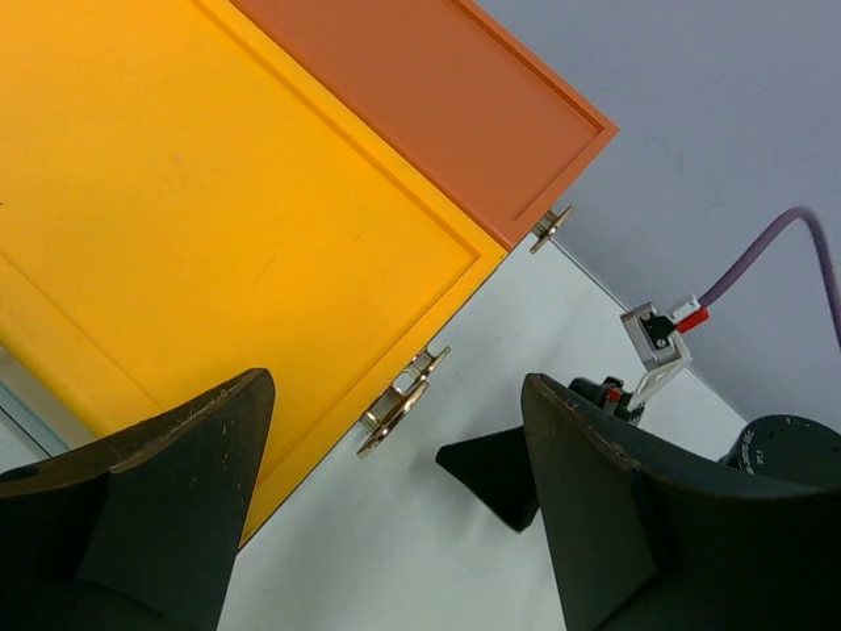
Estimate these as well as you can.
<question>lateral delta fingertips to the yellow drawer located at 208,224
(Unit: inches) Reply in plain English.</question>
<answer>Laterally, the yellow drawer located at 208,224 lies away from the gripper tips by 2.7 inches to the left.</answer>
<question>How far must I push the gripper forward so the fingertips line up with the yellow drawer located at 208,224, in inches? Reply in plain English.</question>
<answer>The forward offset of the yellow drawer located at 208,224 from the gripper's fingertips along the approach axis is 2.4 inches.</answer>
